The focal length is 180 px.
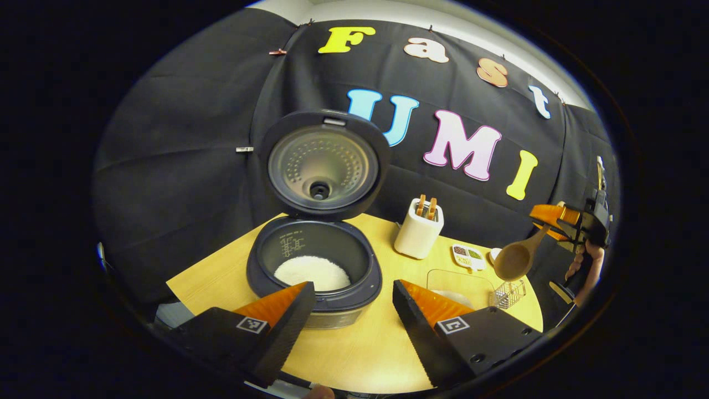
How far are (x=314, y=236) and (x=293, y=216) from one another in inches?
2.85

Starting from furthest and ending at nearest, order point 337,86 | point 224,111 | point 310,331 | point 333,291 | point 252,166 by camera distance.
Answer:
point 252,166
point 337,86
point 224,111
point 310,331
point 333,291

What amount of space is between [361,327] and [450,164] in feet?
2.520

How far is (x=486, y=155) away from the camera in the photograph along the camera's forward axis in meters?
0.624

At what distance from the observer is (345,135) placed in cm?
26.3

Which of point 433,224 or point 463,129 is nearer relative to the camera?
point 433,224

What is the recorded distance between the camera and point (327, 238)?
39.7cm

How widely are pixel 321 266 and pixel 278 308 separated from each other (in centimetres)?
31.5

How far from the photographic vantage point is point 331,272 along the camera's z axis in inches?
14.82

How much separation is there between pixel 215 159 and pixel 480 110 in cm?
128.4

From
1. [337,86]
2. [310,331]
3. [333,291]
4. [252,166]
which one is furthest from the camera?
[252,166]

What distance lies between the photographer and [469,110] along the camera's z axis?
1.893 feet

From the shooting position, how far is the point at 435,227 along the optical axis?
501mm

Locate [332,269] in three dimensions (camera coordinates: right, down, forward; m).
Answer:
(-0.054, 0.177, 0.387)

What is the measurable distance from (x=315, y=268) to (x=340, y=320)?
0.177 metres

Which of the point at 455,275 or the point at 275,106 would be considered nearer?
the point at 455,275

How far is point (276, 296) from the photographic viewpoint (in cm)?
10.5

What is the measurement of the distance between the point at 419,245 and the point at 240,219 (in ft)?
3.241

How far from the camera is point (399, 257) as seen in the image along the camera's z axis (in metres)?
0.556

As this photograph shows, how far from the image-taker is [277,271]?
0.330 m

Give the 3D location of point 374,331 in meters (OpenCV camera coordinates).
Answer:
(0.042, 0.309, 0.282)

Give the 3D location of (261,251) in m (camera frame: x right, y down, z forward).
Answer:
(-0.157, 0.092, 0.258)

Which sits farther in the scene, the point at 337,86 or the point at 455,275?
the point at 337,86
